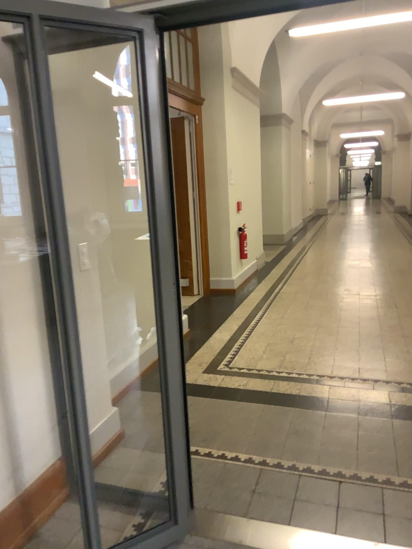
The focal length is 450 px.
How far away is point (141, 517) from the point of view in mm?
2066

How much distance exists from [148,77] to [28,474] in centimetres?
162

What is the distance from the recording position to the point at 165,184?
1709mm

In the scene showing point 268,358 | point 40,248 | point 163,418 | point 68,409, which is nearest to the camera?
point 40,248

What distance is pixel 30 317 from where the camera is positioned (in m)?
1.79

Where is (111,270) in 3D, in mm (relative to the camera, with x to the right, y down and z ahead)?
(-348, 7, 1689)

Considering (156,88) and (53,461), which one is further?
(53,461)

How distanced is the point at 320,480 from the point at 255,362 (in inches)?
62.5

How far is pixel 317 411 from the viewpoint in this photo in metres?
2.97

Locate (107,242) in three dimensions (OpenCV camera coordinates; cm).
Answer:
(-36, -10, 167)

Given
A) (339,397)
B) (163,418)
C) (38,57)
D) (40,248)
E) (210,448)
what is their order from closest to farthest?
(38,57) < (40,248) < (163,418) < (210,448) < (339,397)

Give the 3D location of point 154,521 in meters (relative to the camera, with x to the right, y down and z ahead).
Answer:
(-0.23, 1.14, 2.05)

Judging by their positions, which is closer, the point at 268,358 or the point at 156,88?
the point at 156,88

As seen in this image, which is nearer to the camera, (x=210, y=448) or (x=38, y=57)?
(x=38, y=57)

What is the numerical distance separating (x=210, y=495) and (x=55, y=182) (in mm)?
1650

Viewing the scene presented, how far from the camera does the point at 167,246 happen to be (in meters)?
1.81

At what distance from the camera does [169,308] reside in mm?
1830

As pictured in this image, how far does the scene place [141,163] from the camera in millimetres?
1670

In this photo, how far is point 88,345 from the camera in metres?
1.66

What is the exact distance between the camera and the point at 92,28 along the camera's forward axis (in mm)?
1496

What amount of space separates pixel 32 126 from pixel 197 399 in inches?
91.0

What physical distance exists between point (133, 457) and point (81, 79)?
177 centimetres

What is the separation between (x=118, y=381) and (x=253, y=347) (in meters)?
2.55
